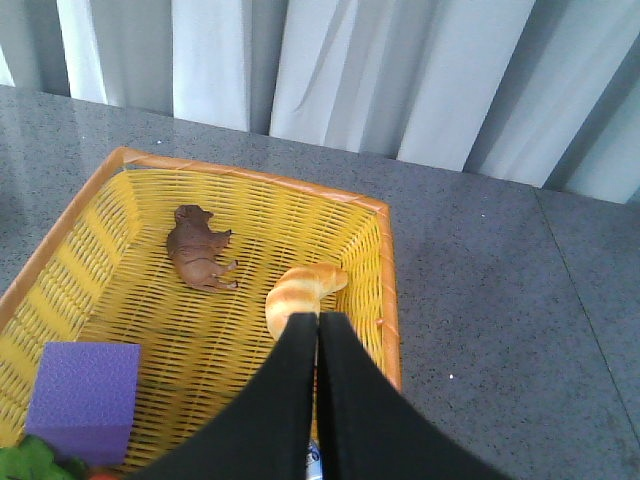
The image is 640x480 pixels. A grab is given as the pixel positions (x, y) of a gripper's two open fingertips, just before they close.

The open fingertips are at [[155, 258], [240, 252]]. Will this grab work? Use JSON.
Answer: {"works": true}

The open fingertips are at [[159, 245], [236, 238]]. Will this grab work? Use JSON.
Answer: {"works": true}

